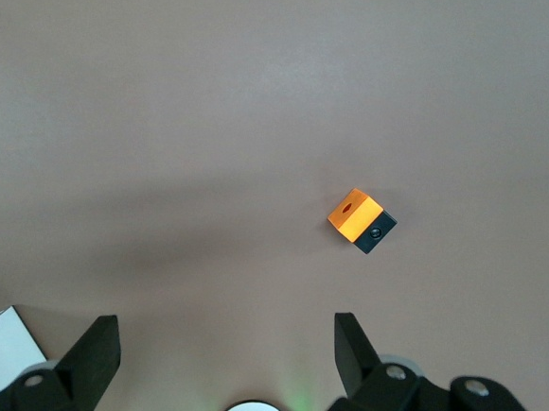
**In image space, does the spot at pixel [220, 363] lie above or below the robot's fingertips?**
Below.

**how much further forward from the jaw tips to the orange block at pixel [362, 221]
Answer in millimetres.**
Approximately 400 millimetres.

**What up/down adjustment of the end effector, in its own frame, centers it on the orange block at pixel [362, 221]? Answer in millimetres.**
Down by 43 millimetres.

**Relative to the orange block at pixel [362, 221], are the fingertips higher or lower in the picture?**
Lower.

